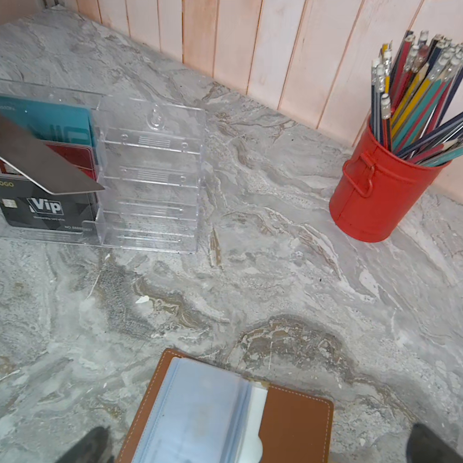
[request] What direction, left or right, puts the gripper in line with the red metal pencil cup?
[reply] right
[request] Given the gripper's current pointing direction, how far ahead of the fingertips is the red metal pencil cup? No need to be exact.
[reply] 0.26 metres
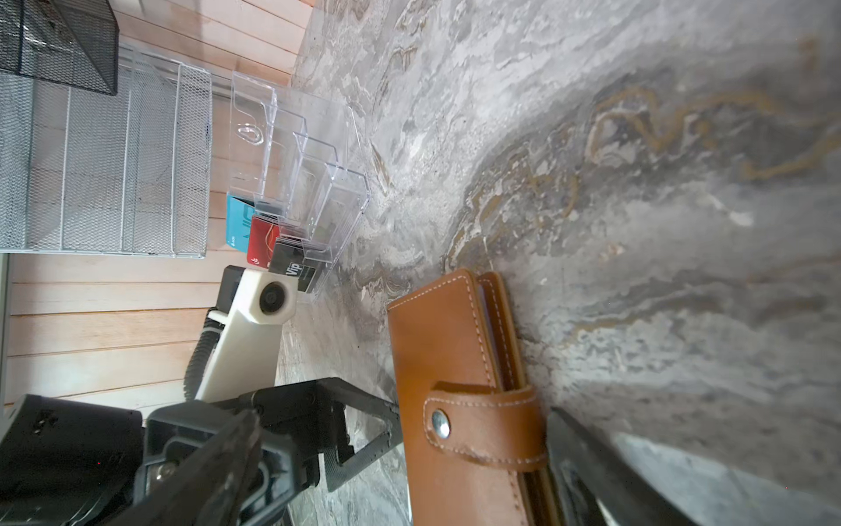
[request] What direction, left or right, puts the gripper in line with the strap at x=497, y=426?
[reply] right
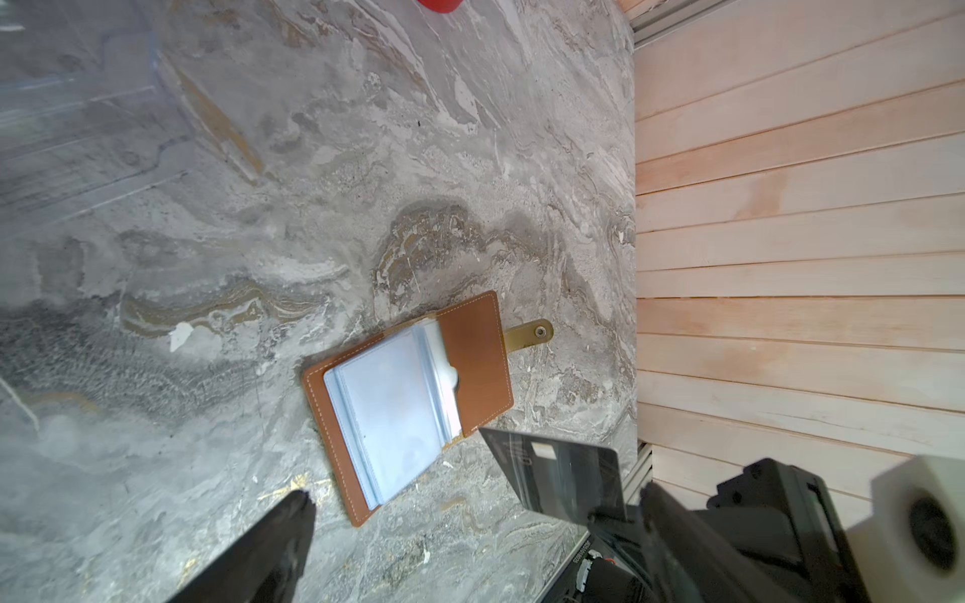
[request] What direction, left or right, puts the gripper in line with the black card?
[reply] right
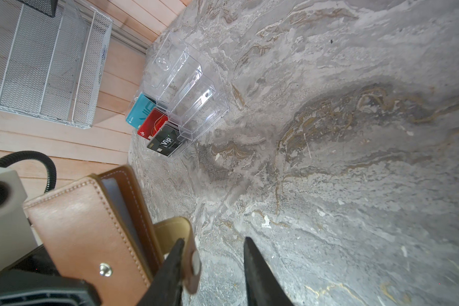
[request] What direction, left or right, puts the gripper in line with the card holder at x=90, y=219?
[reply] left
